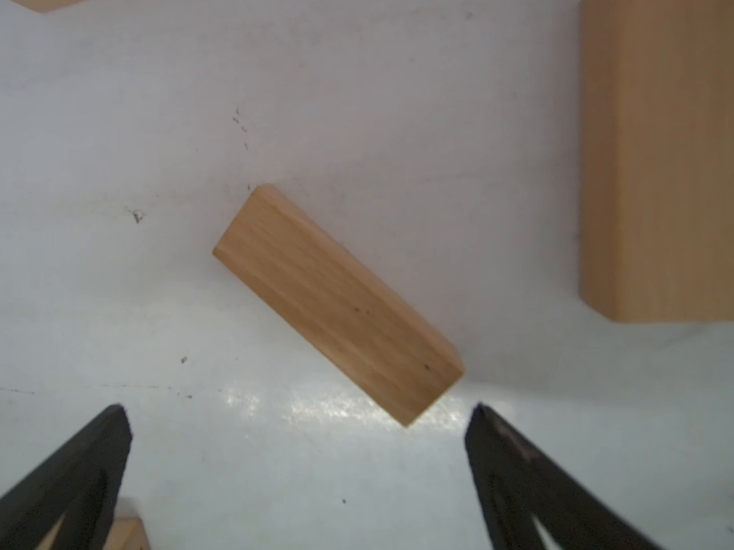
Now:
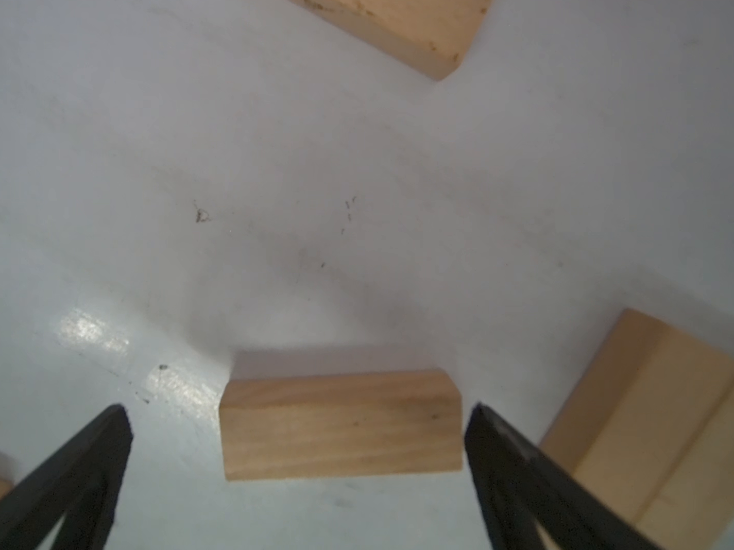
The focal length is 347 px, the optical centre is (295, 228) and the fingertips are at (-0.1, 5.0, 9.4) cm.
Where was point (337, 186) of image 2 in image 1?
[216, 110]
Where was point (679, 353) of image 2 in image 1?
out of view
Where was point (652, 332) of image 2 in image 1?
out of view
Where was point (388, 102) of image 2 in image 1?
[208, 8]
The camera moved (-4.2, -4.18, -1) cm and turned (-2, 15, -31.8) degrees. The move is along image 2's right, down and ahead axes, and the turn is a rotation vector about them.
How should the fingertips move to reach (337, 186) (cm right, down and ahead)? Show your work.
Match in image 1: (216, 110)
Lens distortion: small
With the camera's turn undone = (216, 110) rotated by (2, -15, 31.8) degrees = (203, 36)
Shift in y = 36 - 186 = -150 px
Pixels from centre = 36 - 228 = -192 px
Depth = (focal length · move down - pixels from centre · move ahead) / shift = (347 · (-4.18) - (-192) · (-1)) / (-150) = (-1450.46 - 192) / (-150) = -1642.46 / (-150) = 10.9 cm
Right of the camera = (x - centre x) · depth / focal length = (337 - 295) · 10.9 / 347 = 1.3 cm
Down from the camera = (y - centre y) · depth / focal length = (186 - 228) · 10.9 / 347 = -1.3 cm
Offset = (right, down, depth) - fingertips = (1.3, -1.3, 10.9) - (-0.1, 5.0, 9.4) = (1.4, -6.3, 1.5) cm
Between the fingers? no
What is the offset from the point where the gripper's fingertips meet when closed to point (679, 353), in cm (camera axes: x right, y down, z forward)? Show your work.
Match in image 1: out of view, so can't triangulate
Depth by eye ≈ 9.9 cm
Right of the camera ≈ 11.0 cm
Down from the camera ≈ 3.4 cm
Offset = (right, down, depth) - fingertips = (11.0, 3.4, 9.9) - (-0.1, 5.0, 9.4) = (11.1, -1.6, 0.5) cm
Between the fingers? no
